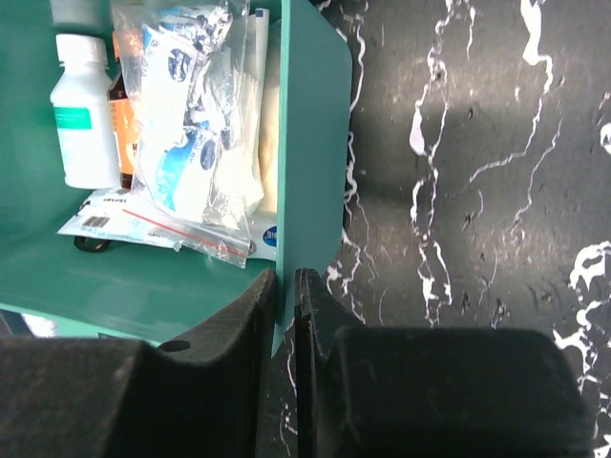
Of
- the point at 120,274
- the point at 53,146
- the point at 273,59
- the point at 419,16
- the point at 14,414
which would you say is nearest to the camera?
the point at 14,414

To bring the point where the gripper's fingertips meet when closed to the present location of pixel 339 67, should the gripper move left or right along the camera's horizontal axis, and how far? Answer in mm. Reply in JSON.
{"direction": "right", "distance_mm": 25}

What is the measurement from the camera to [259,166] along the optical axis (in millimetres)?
186

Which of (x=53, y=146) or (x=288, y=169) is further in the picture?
(x=53, y=146)

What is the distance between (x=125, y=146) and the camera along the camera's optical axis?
23.8 centimetres

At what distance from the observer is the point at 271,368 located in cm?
31.1

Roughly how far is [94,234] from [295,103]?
19.3 centimetres

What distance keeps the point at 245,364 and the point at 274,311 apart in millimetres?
59

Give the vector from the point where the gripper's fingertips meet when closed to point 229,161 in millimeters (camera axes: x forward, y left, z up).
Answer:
(28, 28, 50)

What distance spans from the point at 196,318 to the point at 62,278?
9.9 cm

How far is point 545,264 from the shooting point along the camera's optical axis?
0.732ft

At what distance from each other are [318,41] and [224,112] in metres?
0.051

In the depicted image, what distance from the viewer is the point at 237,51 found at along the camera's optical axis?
157mm

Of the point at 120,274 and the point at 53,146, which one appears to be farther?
the point at 53,146

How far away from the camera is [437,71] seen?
0.213 meters

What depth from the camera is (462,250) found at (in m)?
0.236

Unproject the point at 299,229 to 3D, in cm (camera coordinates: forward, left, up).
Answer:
(15.4, 0.3, 0.1)

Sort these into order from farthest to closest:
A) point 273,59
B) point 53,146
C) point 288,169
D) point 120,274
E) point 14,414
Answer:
point 53,146 > point 120,274 > point 273,59 > point 288,169 > point 14,414

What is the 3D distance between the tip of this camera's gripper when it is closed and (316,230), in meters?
0.039

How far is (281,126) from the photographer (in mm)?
129

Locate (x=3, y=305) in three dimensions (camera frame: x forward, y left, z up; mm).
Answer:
(201, 164, -40)

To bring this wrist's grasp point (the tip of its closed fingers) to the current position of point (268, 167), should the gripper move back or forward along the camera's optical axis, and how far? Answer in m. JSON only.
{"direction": "forward", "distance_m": 0.037}

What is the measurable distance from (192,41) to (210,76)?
15 millimetres

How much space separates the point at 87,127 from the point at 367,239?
20.2cm

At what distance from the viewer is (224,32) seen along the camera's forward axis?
0.504ft

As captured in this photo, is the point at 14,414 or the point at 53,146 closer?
the point at 14,414

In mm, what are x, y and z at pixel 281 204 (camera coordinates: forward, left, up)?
(135, 9, 10)
